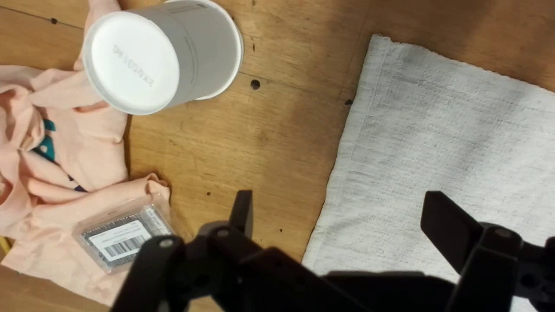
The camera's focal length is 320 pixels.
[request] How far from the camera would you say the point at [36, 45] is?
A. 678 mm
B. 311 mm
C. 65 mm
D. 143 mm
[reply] B.
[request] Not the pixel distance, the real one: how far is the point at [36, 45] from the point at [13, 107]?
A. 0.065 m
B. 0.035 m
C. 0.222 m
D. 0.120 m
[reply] A.
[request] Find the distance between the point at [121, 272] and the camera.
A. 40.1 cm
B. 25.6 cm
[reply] A.
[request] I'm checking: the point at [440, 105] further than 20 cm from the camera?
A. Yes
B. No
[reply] A.
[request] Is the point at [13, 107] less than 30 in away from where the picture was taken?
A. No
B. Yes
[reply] B.
